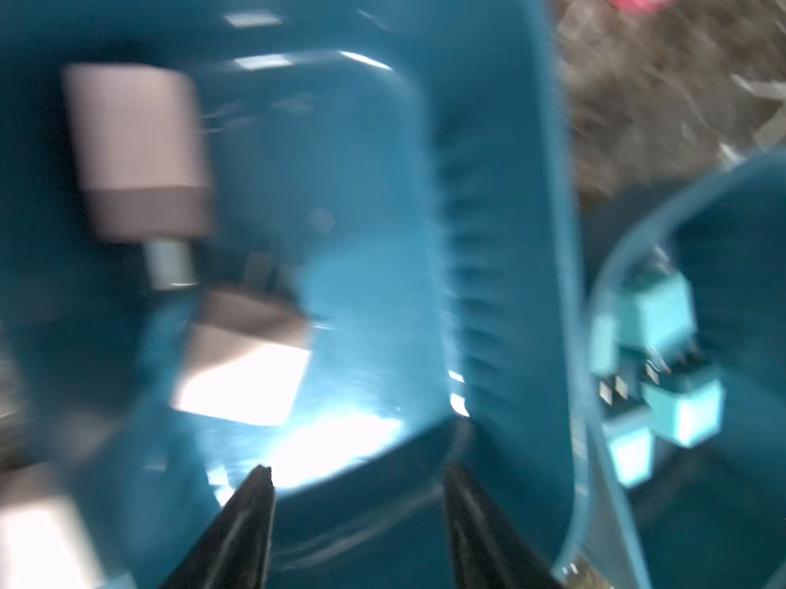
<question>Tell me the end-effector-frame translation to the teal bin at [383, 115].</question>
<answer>0.5 in right, 3.4 in up, 4.4 in forward.</answer>
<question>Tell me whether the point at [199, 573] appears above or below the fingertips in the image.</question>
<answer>Below.</answer>
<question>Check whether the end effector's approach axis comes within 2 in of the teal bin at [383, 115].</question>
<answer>No.</answer>
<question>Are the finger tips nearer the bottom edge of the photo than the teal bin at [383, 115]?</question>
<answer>Yes.</answer>
